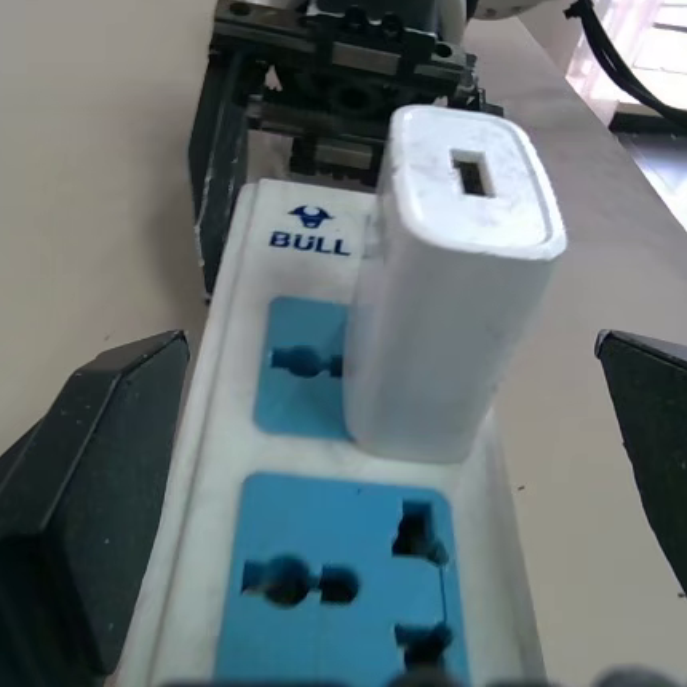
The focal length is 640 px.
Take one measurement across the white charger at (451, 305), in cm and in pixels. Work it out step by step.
True span ≈ 6.0 cm
Edges: (417, 461), (493, 115)
Apparent span = √((493 − 417)² + (461 − 115)²) = 354 px
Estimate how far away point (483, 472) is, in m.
0.109
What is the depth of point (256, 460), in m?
0.104
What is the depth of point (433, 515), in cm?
10.0
